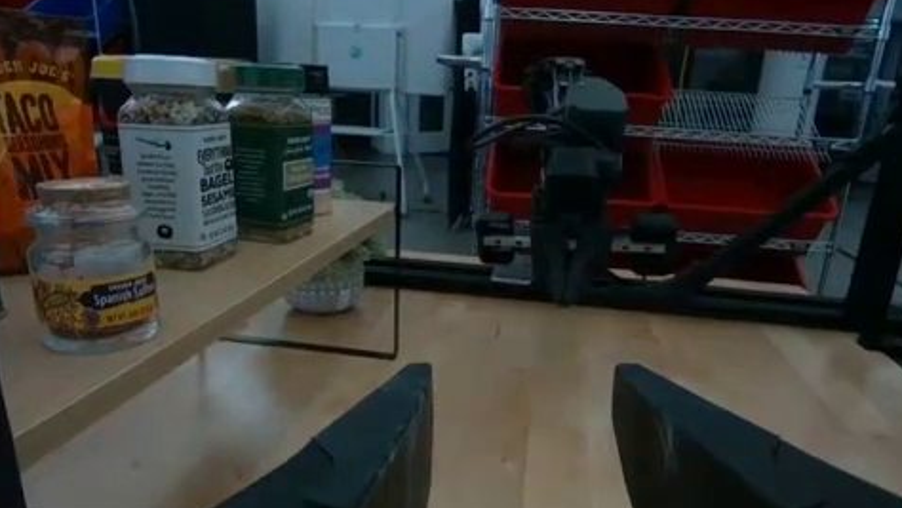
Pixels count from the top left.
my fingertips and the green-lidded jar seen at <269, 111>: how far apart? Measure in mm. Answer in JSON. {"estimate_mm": 301}
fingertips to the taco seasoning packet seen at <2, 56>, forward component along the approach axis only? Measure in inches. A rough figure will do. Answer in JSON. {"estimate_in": 8}
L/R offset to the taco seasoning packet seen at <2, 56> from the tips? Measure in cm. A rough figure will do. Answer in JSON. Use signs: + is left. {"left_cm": 23}
